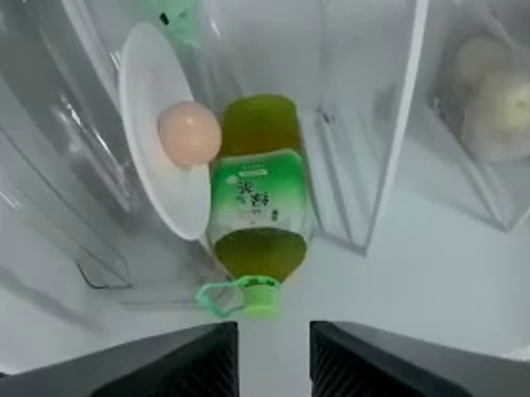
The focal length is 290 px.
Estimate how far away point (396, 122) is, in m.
0.184
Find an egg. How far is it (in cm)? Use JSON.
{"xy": [187, 128], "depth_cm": 18.1}
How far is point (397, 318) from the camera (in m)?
0.283
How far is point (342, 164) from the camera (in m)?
0.423
